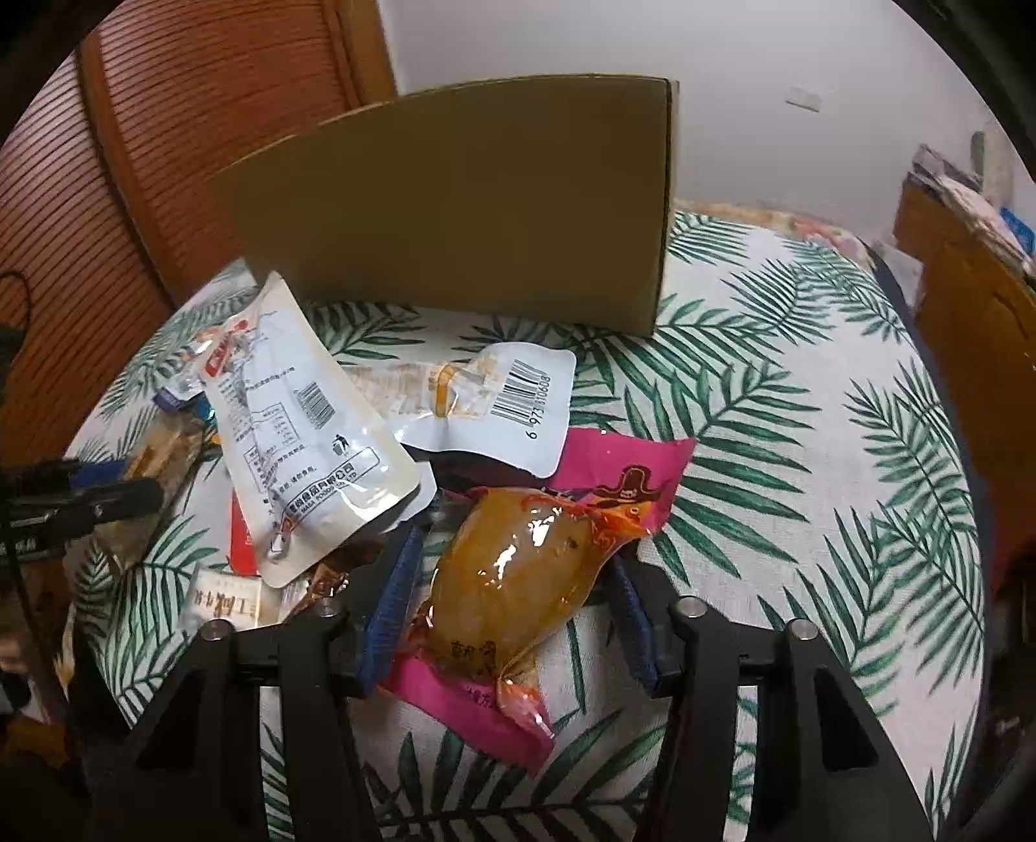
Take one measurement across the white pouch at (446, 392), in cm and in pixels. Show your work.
True size ≈ 8.5 cm
Opposite edges: (347, 374), (569, 416)
Size in the image = √((569 - 347)² + (416 - 374)²) = 226 px
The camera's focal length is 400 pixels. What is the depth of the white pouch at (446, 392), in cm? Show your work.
Distance = focal length × true size / size in the image = 400 × 8.5 / 226 = 15.0 cm
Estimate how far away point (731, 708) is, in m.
0.045
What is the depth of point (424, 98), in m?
0.120
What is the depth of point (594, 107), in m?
0.106
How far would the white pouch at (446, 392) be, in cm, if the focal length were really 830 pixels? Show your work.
Distance = focal length × true size / size in the image = 830 × 8.5 / 226 = 31.2 cm
